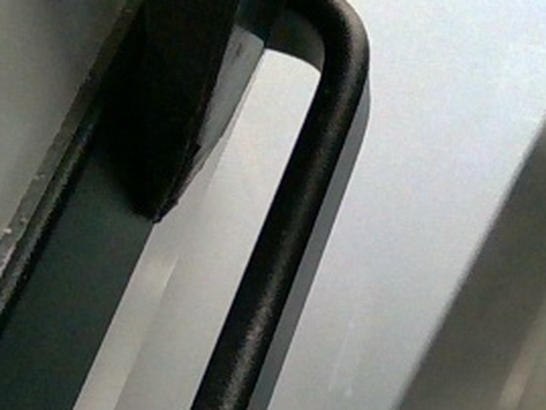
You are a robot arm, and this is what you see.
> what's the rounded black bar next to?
it's next to a smooth, pale surface.
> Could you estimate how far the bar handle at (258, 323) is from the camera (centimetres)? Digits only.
9.8
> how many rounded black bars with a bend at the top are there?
there's just one.
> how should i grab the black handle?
grip around the straight part of the bar
